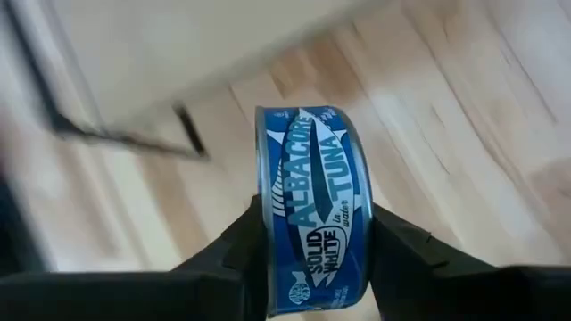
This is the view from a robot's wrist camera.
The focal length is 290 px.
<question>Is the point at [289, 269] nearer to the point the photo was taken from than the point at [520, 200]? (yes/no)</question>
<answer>yes</answer>
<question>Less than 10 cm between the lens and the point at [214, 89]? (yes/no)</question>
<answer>no</answer>
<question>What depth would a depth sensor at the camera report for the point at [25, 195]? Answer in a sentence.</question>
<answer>From the lens, the point at [25, 195] is about 32.9 cm away.</answer>
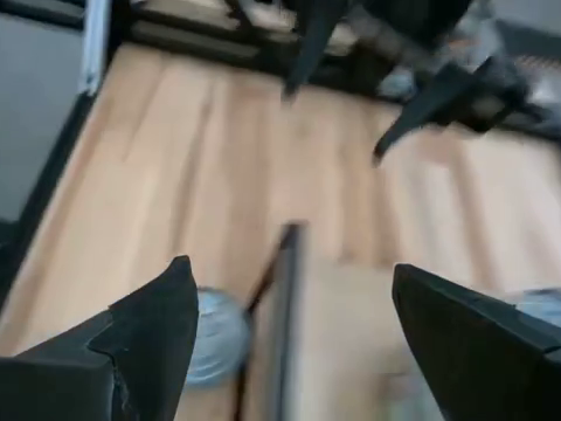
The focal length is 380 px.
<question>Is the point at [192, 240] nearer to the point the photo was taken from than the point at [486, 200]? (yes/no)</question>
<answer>yes</answer>
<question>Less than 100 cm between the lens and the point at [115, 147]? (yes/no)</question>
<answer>yes</answer>
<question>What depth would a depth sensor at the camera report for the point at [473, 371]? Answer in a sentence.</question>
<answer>From the lens, the point at [473, 371] is about 7.3 cm away.</answer>
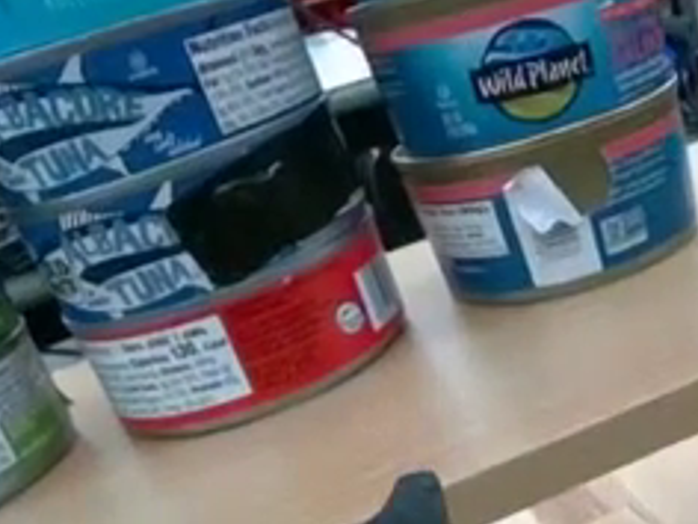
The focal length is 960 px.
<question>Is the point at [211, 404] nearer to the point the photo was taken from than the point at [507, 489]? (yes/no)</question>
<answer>no</answer>
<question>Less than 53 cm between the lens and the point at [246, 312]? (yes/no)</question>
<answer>yes</answer>
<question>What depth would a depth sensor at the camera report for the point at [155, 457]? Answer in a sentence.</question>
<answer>From the lens, the point at [155, 457] is about 25.3 cm away.</answer>
